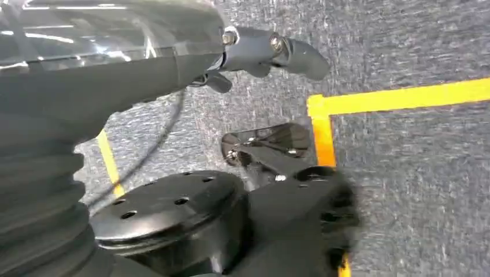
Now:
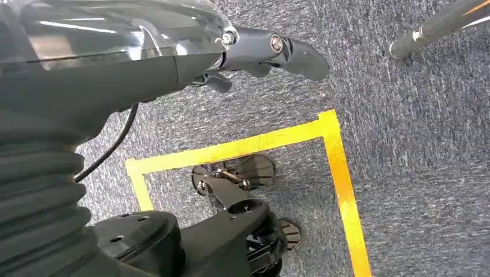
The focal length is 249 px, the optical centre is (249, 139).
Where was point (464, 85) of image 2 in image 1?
out of view
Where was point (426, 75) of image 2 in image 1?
out of view
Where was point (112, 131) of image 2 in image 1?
hidden
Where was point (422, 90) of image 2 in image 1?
out of view
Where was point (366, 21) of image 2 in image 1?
out of view
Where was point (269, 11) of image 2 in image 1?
out of view
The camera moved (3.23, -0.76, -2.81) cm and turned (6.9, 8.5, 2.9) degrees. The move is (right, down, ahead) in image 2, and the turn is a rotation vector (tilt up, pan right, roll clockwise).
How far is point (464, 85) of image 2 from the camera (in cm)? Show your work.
Same point in image 1: out of view, so can't triangulate
Depth by eye ≈ 51.6 cm
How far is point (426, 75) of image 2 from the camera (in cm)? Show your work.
Same point in image 1: out of view, so can't triangulate
Depth by eye ≈ 52.5 cm
